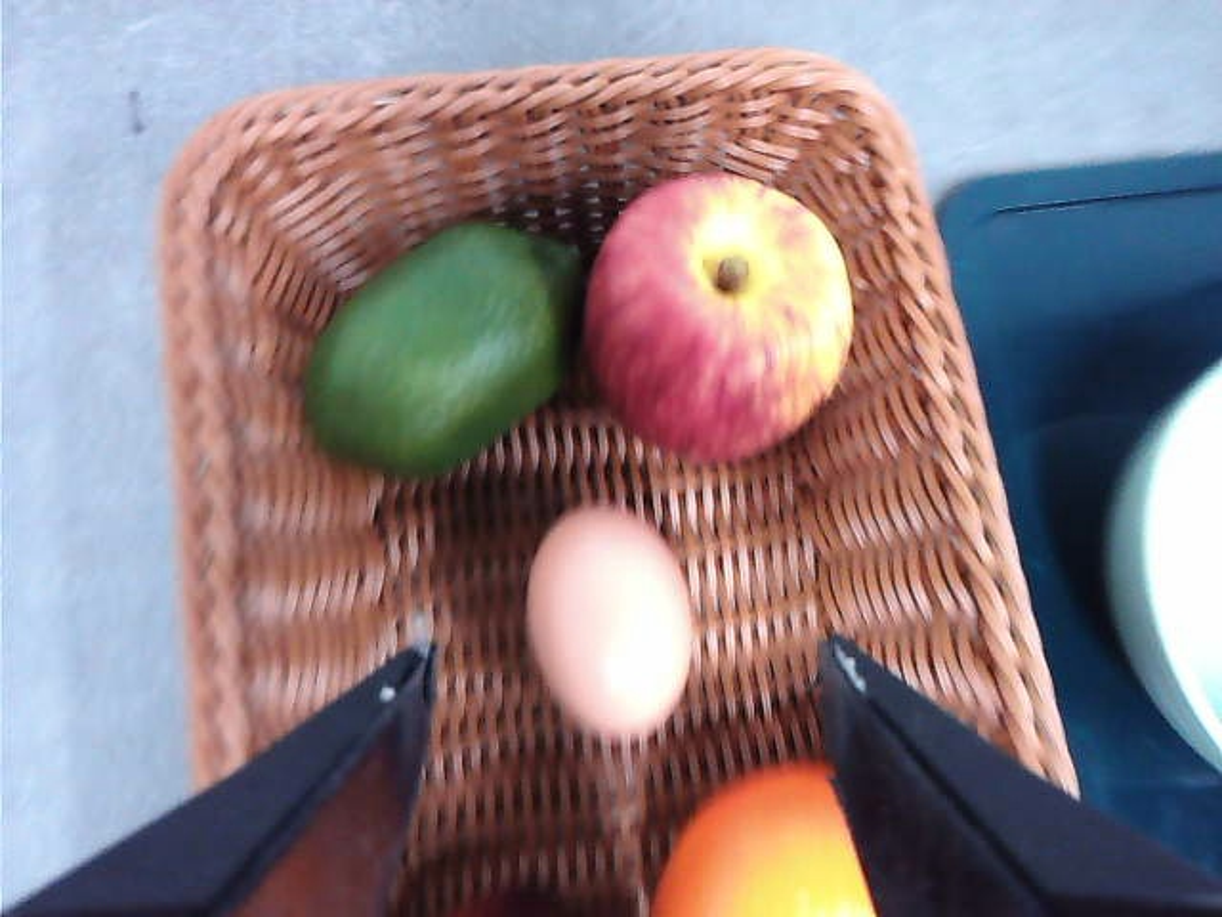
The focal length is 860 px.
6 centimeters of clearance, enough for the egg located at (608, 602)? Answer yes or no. Yes
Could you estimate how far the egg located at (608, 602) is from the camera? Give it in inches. 8.7
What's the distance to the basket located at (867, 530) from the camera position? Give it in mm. 245
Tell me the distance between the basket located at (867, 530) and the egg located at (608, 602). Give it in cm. 7.8
